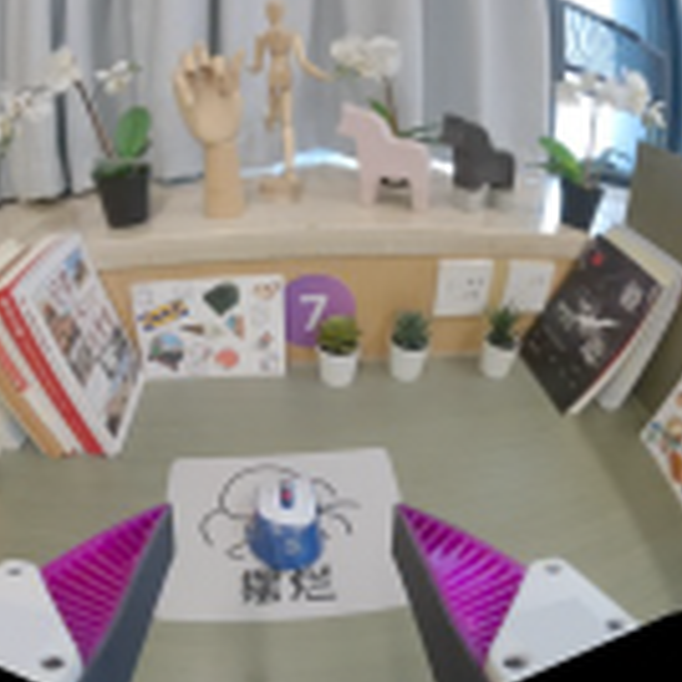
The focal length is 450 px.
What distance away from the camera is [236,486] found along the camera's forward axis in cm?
47.3

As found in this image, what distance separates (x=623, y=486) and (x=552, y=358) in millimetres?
237

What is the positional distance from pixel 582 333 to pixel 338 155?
660mm

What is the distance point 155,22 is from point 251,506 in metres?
0.833

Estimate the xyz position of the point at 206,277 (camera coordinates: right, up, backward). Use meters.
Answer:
(-0.178, 0.086, -0.572)

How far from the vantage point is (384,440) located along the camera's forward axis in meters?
0.549

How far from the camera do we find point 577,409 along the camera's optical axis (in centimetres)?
58.8

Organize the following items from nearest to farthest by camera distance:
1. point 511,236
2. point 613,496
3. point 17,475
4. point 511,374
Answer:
point 17,475 < point 613,496 < point 511,236 < point 511,374

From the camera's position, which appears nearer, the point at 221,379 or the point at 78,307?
the point at 78,307

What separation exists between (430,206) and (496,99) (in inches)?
16.46

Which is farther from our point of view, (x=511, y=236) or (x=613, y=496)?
(x=511, y=236)

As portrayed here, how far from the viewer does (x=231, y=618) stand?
13.45 inches

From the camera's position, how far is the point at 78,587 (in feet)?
0.283

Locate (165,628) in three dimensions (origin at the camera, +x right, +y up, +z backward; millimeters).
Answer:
(-150, -265, -321)

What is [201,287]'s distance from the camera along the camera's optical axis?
1.892 feet

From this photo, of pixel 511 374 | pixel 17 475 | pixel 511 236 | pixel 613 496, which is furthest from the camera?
pixel 511 374

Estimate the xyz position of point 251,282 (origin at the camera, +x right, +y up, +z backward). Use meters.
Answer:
(-0.118, 0.079, -0.586)

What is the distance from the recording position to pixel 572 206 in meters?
0.649

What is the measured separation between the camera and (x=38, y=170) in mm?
612

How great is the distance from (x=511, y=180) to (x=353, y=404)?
1.446 feet

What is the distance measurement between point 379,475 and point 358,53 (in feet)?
1.939

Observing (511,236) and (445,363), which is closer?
(511,236)

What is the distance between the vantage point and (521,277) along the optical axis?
2.132ft
